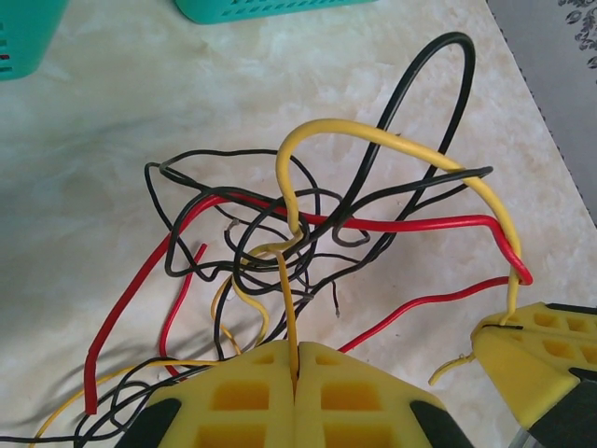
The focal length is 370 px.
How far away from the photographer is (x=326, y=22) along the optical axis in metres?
0.29

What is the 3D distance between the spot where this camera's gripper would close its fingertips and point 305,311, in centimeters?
13.2

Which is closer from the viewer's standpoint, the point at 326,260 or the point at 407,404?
the point at 407,404

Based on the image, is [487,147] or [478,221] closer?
[478,221]

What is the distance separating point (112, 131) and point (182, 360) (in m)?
0.12

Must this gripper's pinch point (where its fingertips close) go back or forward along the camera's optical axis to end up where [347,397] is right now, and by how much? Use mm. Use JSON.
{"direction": "back", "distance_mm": 21}

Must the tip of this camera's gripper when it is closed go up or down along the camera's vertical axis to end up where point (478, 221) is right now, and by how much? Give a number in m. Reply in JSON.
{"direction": "up", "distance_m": 0.036}

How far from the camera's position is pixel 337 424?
0.06 metres

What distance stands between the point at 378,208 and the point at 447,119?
13.5 cm

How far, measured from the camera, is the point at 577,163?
487mm

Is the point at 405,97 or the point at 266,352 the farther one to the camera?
the point at 405,97

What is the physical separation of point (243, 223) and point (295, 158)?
0.199 feet

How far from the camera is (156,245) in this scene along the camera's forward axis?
0.19m

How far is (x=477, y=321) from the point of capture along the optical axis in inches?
11.74

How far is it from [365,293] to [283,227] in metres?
0.07

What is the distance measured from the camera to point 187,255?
195 mm

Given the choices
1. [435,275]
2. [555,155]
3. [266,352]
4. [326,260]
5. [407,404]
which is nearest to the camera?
[407,404]

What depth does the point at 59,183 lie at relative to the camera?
176 millimetres

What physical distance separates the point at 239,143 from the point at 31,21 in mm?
118

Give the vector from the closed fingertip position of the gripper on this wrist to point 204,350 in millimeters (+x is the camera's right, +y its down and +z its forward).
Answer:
(-47, 30, 98)

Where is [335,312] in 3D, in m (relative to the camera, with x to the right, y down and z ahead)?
(0.028, 0.055, 0.236)

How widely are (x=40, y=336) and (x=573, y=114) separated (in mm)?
601

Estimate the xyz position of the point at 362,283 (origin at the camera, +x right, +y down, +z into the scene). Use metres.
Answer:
(0.048, 0.038, 0.251)

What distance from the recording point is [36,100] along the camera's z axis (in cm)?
17.9

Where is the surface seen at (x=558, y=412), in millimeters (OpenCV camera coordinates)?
(105, 73, 144)

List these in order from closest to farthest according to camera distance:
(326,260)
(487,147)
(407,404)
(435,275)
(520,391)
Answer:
(407,404)
(520,391)
(326,260)
(435,275)
(487,147)

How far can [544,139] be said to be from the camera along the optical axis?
16.59 inches
